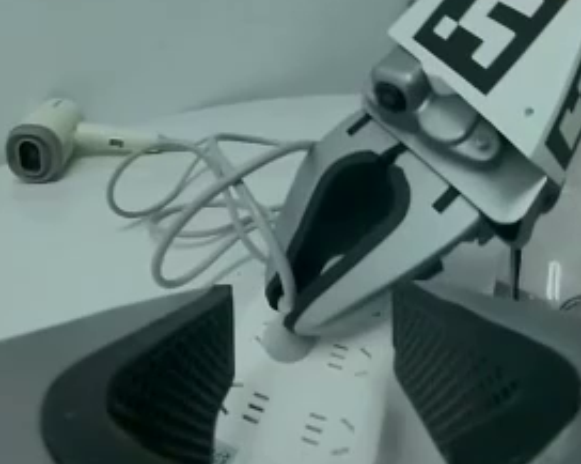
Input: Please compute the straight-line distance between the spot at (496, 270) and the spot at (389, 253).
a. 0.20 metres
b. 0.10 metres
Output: a
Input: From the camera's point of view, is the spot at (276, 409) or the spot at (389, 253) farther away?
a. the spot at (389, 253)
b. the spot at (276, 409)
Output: b
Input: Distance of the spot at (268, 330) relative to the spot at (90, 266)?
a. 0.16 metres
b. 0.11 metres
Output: a
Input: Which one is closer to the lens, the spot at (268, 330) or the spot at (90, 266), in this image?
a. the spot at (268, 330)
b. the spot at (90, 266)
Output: a
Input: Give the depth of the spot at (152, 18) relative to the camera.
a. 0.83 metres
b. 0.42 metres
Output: b
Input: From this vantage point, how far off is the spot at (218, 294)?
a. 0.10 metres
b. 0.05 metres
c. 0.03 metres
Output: a
